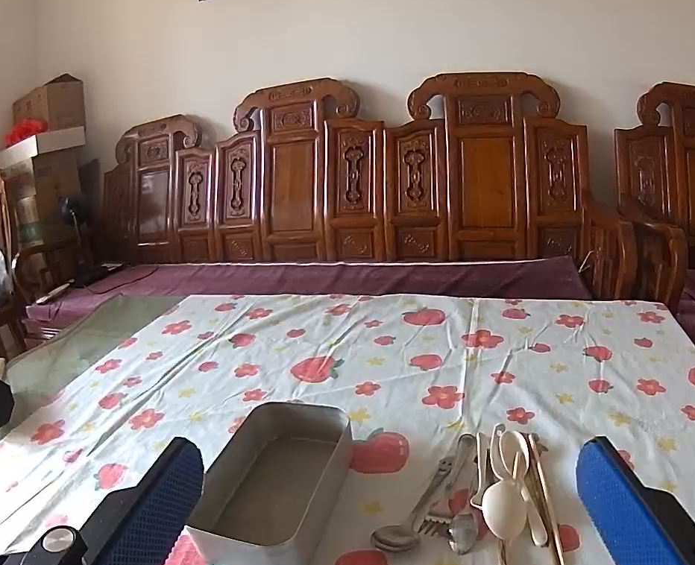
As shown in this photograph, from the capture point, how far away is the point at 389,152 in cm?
156.0

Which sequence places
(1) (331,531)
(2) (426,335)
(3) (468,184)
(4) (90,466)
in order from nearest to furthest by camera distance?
(1) (331,531), (4) (90,466), (2) (426,335), (3) (468,184)

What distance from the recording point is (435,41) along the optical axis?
144.8 centimetres

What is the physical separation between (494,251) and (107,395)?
1229mm

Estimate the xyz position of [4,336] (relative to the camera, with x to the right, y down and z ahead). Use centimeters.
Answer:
(-166.5, 21.9, 175.4)

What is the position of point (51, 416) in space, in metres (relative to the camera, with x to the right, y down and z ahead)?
(-0.499, 0.209, 0.627)

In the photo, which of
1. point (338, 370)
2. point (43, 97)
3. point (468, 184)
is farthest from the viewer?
point (43, 97)

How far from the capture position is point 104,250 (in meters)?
2.047

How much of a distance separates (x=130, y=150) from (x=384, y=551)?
209.3 centimetres

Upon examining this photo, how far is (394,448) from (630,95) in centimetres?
146.1

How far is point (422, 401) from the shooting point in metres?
0.593

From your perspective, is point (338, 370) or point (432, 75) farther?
point (432, 75)

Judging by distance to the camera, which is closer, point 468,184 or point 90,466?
point 90,466

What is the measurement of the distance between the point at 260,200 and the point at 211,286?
0.412 meters

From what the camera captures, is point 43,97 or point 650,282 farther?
point 43,97

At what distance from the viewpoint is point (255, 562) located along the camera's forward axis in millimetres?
335

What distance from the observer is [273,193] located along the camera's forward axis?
172.3cm

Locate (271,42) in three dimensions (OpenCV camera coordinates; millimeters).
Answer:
(-318, -950, 1632)

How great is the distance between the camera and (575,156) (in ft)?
4.423

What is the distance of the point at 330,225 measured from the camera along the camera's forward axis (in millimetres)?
1657

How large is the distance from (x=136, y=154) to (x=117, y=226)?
354mm

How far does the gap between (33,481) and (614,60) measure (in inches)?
73.21

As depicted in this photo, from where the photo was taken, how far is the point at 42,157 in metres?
1.754
